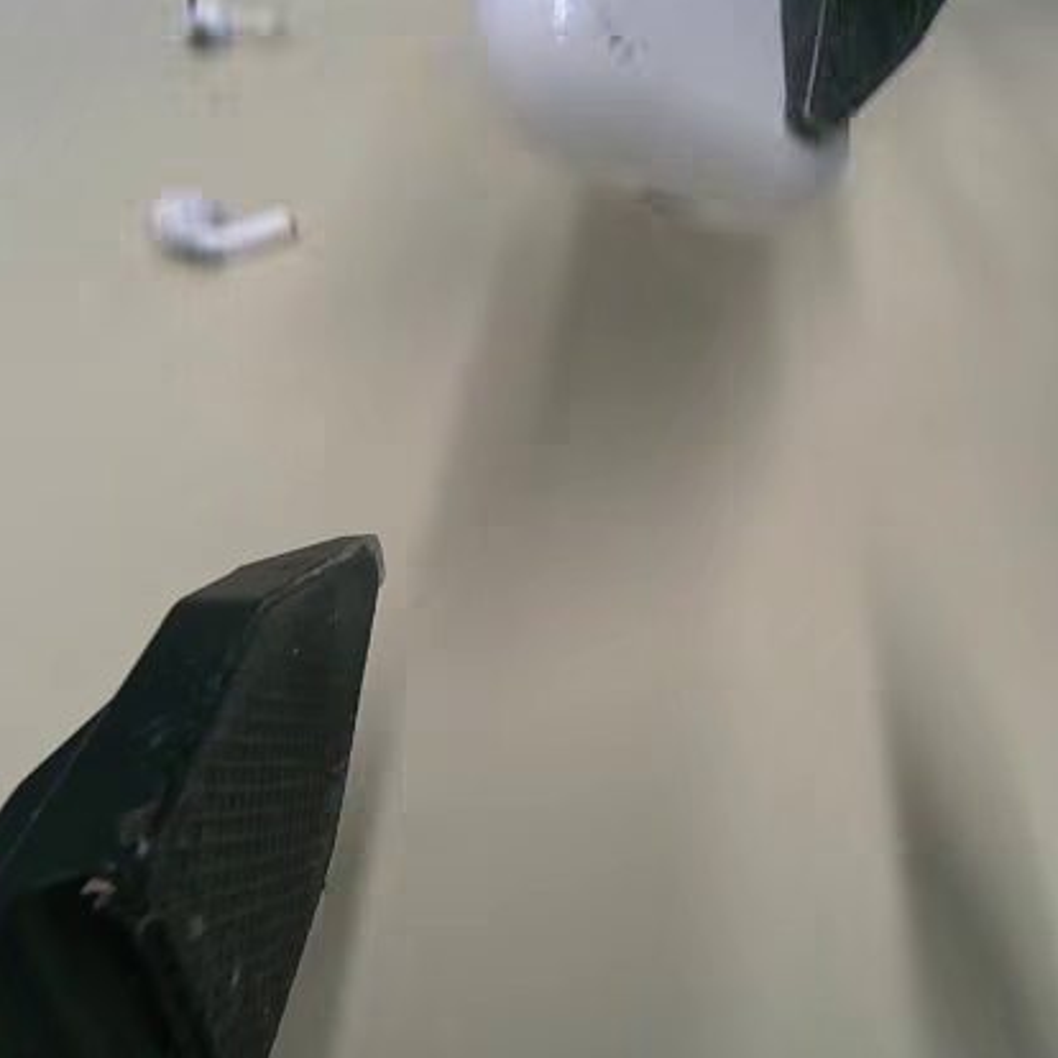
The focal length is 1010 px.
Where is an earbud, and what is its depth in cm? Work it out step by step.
Position in the image: (195, 228)
Opposite edges: (151, 217), (281, 243)
Span in pixels = sqrt((281 - 151)**2 + (243 - 217)**2) = 133 px
Physical span ~ 3.0 cm
Depth = focal length * physical span / span in pixels = 1010 * 3.0 / 133 = 22.8 cm
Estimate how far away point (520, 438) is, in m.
0.194
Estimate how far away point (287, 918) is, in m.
0.074
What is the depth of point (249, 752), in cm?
6.8
